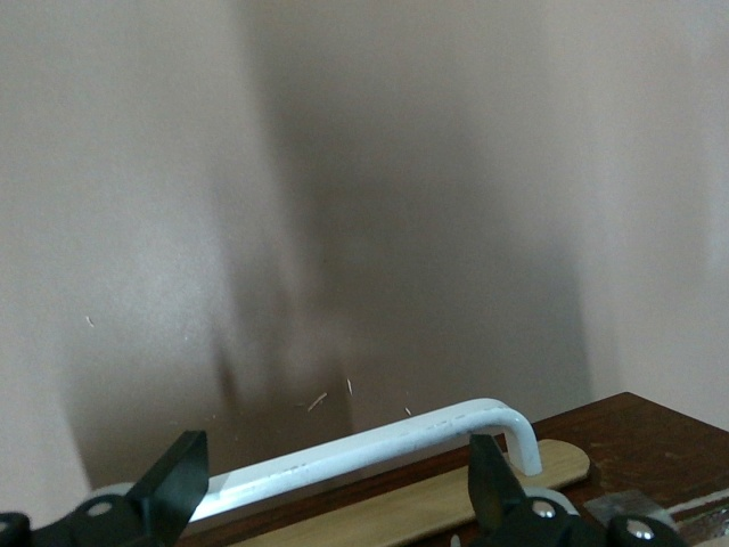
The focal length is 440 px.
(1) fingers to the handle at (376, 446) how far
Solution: 18 mm
